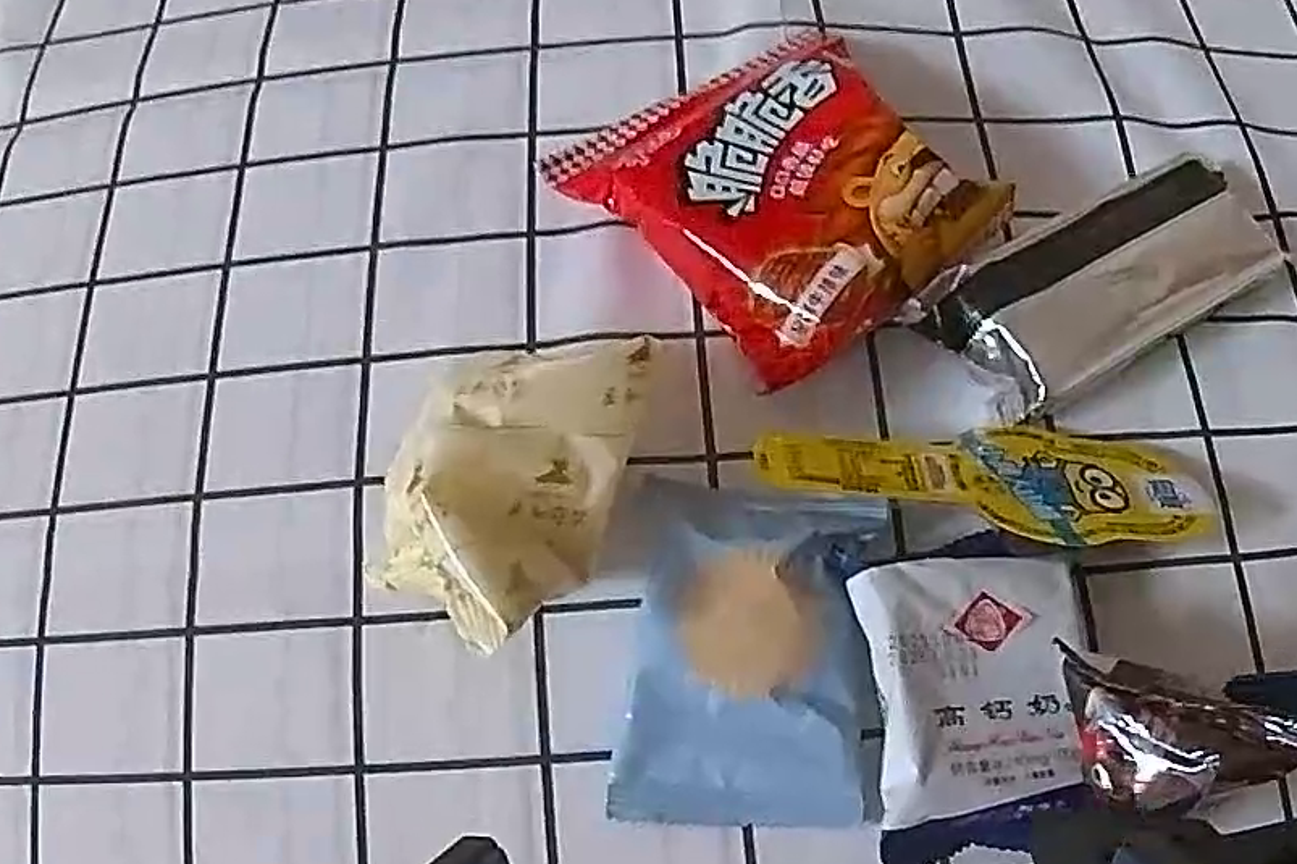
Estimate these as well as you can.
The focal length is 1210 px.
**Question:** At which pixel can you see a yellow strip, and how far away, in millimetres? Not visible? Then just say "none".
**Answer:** (987, 478), 302 mm

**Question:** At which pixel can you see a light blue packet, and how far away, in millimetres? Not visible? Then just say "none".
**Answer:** (737, 671), 285 mm

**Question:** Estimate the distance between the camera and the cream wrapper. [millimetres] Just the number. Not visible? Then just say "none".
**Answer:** 262

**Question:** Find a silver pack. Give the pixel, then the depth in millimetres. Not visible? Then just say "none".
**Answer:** (1108, 286), 326 mm

